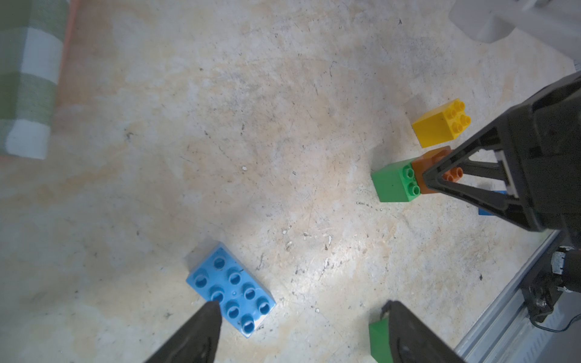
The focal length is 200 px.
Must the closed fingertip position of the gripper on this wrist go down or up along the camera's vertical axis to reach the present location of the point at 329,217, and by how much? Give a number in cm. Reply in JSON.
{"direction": "up", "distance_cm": 2.5}

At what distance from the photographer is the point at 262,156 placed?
7.02 inches

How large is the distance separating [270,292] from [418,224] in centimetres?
18.4

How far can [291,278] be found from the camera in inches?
7.23

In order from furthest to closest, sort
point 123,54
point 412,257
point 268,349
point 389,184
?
point 412,257, point 389,184, point 268,349, point 123,54

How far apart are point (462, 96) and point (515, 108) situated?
0.224 meters

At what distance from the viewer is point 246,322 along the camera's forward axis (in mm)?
151

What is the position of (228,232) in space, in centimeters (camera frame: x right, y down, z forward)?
(-5.6, 3.3, 16.7)

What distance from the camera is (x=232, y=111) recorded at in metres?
0.170

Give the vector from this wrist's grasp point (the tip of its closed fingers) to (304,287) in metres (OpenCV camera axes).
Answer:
(0.007, 0.034, 0.092)

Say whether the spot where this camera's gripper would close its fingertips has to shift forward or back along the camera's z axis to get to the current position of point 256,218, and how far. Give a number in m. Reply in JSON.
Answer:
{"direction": "forward", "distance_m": 0.080}

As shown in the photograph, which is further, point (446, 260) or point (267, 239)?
point (446, 260)

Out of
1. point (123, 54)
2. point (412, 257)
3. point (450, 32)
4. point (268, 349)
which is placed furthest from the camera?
point (450, 32)

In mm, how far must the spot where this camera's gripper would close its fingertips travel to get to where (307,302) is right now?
105

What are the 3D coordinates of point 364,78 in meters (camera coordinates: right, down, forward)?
(0.074, -0.114, 0.220)

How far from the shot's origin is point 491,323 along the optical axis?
0.282 m

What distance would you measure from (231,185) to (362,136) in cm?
14.2

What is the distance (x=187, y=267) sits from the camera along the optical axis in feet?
0.511

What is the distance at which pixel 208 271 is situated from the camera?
14.5 centimetres

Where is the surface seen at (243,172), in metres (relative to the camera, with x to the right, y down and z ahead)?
(-0.045, -0.014, 0.172)

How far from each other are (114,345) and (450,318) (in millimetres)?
344

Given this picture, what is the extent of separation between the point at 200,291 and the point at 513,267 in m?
0.435

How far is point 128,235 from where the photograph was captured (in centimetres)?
14.3

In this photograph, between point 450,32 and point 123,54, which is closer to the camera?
point 123,54

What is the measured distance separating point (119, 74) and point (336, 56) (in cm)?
18.6

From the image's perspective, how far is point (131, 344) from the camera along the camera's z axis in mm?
141
